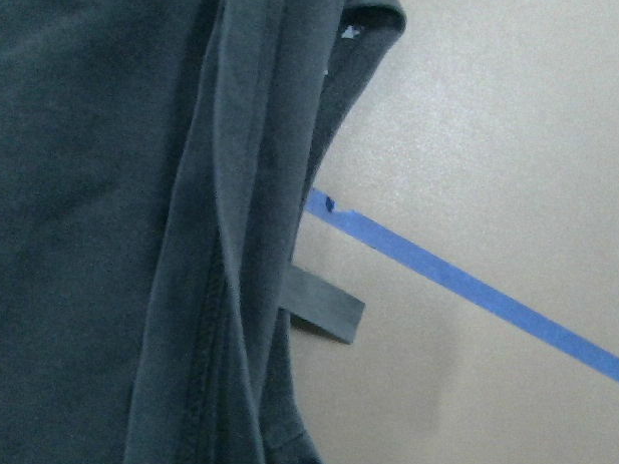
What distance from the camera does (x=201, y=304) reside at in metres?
0.15

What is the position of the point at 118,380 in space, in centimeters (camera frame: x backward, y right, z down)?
(-14.3, -5.8, 4.6)

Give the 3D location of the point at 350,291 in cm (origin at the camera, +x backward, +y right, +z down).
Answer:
(-17.6, 1.6, 2.2)

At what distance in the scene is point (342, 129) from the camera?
0.18 m

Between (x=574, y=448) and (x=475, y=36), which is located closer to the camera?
(x=574, y=448)

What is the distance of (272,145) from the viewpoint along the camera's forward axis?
0.527ft

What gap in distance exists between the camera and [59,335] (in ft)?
0.46

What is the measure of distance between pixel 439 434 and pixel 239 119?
13.8cm

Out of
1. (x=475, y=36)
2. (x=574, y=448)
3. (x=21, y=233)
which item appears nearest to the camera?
(x=21, y=233)

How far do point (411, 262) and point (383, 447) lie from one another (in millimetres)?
70

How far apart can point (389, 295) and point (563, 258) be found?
8.7 centimetres

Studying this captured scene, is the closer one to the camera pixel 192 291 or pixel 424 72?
pixel 192 291

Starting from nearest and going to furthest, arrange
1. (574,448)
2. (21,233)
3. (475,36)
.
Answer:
(21,233) < (574,448) < (475,36)

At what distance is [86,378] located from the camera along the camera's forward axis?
5.54 inches

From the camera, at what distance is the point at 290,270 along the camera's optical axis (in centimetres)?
16.5

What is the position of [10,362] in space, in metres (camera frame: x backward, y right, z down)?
(-0.136, -0.087, 0.038)

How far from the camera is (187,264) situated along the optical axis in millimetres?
152

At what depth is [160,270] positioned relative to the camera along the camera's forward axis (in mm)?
151

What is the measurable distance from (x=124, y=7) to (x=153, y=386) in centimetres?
12.6

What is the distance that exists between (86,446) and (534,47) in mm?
246

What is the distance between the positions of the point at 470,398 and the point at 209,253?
4.58 inches

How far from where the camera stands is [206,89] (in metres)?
0.16

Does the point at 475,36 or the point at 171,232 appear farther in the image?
the point at 475,36
